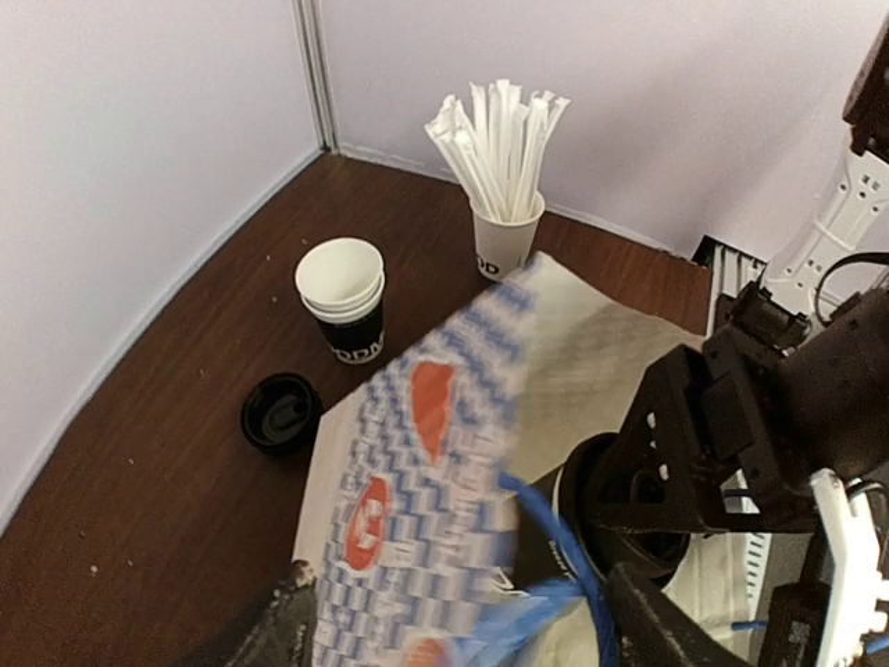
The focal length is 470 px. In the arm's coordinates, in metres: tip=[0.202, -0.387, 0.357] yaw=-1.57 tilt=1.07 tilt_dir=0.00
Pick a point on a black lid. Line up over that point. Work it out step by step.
Black lid: at (282, 409)
Spot straight below the gripper: (460, 635)
Offset right in the picture ≈ -0.193 m
Offset up in the picture ≈ 0.219 m
Picture right, in the arm's axes = (cos(yaw), sin(yaw)) = (cos(-1.57), sin(-1.57)) = (0.001, -1.000)
Picture up, in the arm's axes = (-sin(yaw), cos(yaw)) = (1.000, 0.001)
Move = offset right * picture right + offset up * picture up = -0.193 * (0.001, -1.000) + 0.219 * (1.000, 0.001) = (0.219, 0.193) m
New position = tip + move = (0.202, -0.387) + (0.219, 0.193) = (0.421, -0.194) m
Distance to move = sqrt(0.219^2 + 0.193^2) = 0.292 m
Lined up before the move (within 0.02 m)? 0.292 >= 0.02, so no
